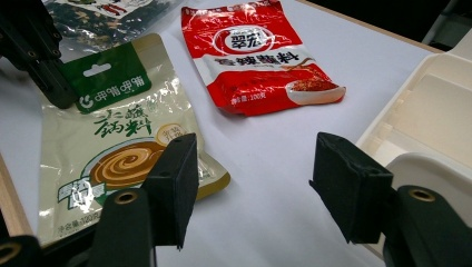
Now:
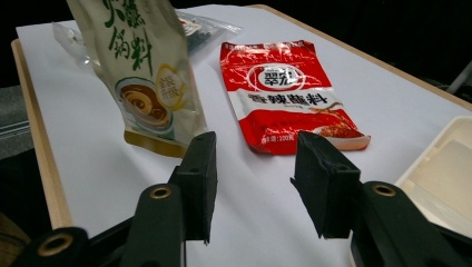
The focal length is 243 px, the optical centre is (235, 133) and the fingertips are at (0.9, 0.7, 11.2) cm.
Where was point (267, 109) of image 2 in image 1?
[236, 70]
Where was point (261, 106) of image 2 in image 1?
[229, 68]
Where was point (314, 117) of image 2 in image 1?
[286, 74]
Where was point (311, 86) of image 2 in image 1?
[281, 45]
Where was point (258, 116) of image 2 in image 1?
[226, 78]
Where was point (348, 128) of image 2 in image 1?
[322, 80]
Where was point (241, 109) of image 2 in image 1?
[208, 74]
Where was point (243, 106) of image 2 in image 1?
[210, 71]
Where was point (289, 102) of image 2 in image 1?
[259, 63]
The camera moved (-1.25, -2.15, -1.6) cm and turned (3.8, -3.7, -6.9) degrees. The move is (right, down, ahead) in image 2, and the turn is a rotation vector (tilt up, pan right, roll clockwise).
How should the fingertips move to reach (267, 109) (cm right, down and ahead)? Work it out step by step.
Same point in image 1: (236, 70)
Lens distortion: small
Without the rotation = (236, 70) rotated by (-3.8, 3.7, 6.9) degrees = (258, 88)
Shift in y = 88 - 109 = -21 px
Pixels from centre = 88 - 133 = -45 px
Depth = (focal length * move down - pixels from centre * move ahead) / shift = (243 * (-2.15) - (-45) * (-1.6)) / (-21) = (-522.45 - 72) / (-21) = -594.45 / (-21) = 28.3 cm
Right of the camera = (x - centre x) * depth / focal length = (267 - 235) * 28.3 / 243 = 3.7 cm
Down from the camera = (y - centre y) * depth / focal length = (109 - 133) * 28.3 / 243 = -2.8 cm
Offset = (right, down, depth) - fingertips = (3.7, -2.8, 28.3) - (0.9, 0.7, 11.2) = (2.8, -3.5, 17.1) cm
Would the fingertips close on that exact spot? no
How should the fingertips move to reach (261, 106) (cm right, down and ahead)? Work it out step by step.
Same point in image 1: (229, 68)
Lens distortion: small
Without the rotation = (229, 68) rotated by (-3.8, 3.7, 6.9) degrees = (251, 86)
Shift in y = 86 - 106 = -20 px
Pixels from centre = 86 - 133 = -47 px
Depth = (focal length * move down - pixels from centre * move ahead) / shift = (243 * (-2.15) - (-47) * (-1.6)) / (-20) = (-522.45 - 75.2) / (-20) = -597.65 / (-20) = 29.9 cm
Right of the camera = (x - centre x) * depth / focal length = (261 - 235) * 29.9 / 243 = 3.2 cm
Down from the camera = (y - centre y) * depth / focal length = (106 - 133) * 29.9 / 243 = -3.3 cm
Offset = (right, down, depth) - fingertips = (3.2, -3.3, 29.9) - (0.9, 0.7, 11.2) = (2.3, -4.0, 18.7) cm
Would the fingertips close on that exact spot? no
